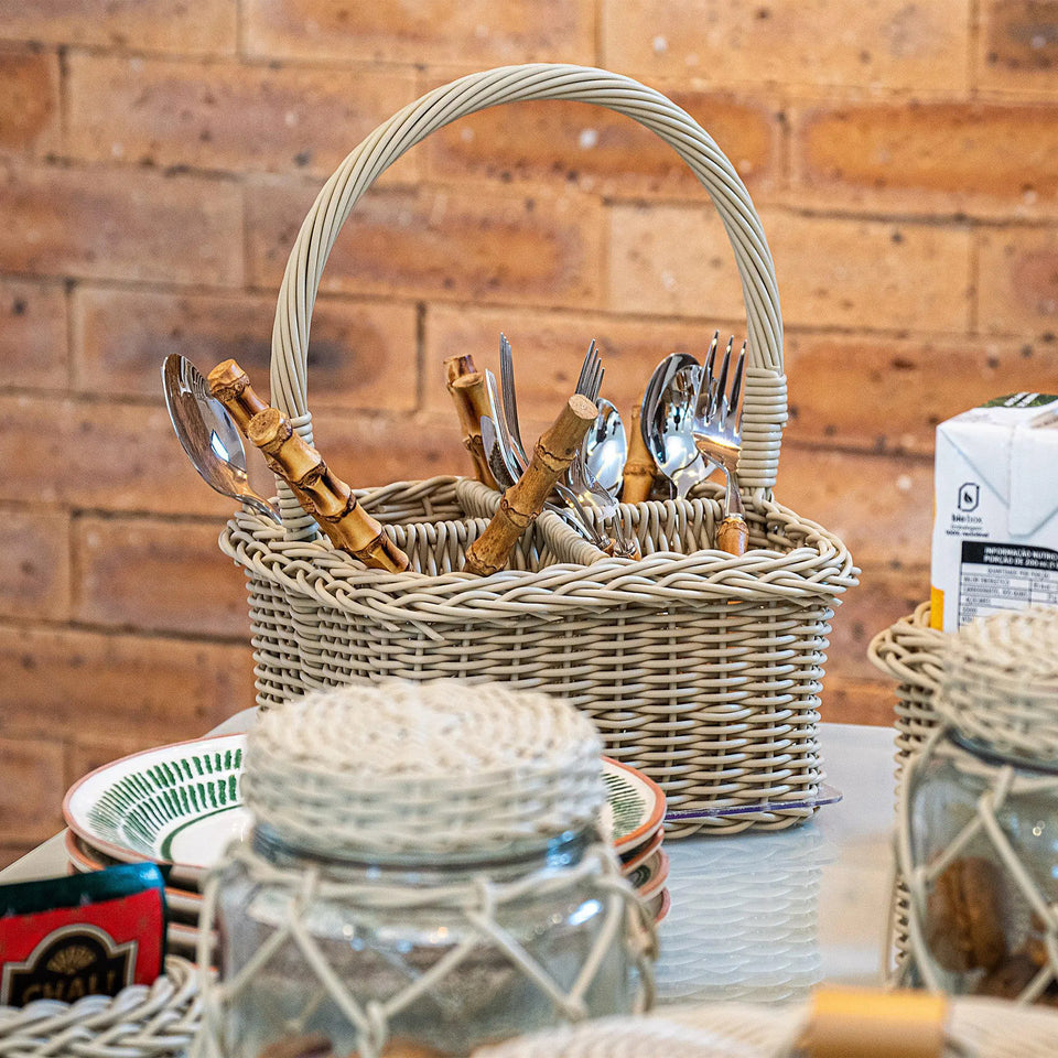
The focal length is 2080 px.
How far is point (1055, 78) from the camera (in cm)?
134.9
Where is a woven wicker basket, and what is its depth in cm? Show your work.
Pixel: (563, 600)
Edges: (332, 181), (767, 826)
Size in the image = √((767 - 332)² + (826 - 181)²) = 778 px
Physical size ≈ 32.2 cm
Distance = focal length · physical size / size in the image = 2080 · 32.2 / 778 = 86.1 cm
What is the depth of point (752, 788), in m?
0.867
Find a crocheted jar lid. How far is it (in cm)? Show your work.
Pixel: (424, 772)
Edges: (246, 772), (600, 768)
Size in the image = √((600 - 246)² + (772 - 768)²) = 354 px
Physical size ≈ 9.7 cm
Distance = focal length · physical size / size in the image = 2080 · 9.7 / 354 = 57.0 cm
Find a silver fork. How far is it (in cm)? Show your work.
Pixel: (722, 439)
Edges: (713, 346), (733, 553)
Size in the image = √((733 - 713)² + (553 - 346)²) = 208 px
Physical size ≈ 10.0 cm
Distance = focal length · physical size / size in the image = 2080 · 10.0 / 208 = 100.0 cm
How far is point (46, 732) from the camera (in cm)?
164.1
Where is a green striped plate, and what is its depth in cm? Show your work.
Pixel: (213, 809)
Edges: (63, 805), (662, 805)
Size in the image = 662 - 63 = 599 px
Physical size ≈ 22.8 cm
Distance = focal length · physical size / size in the image = 2080 · 22.8 / 599 = 79.2 cm
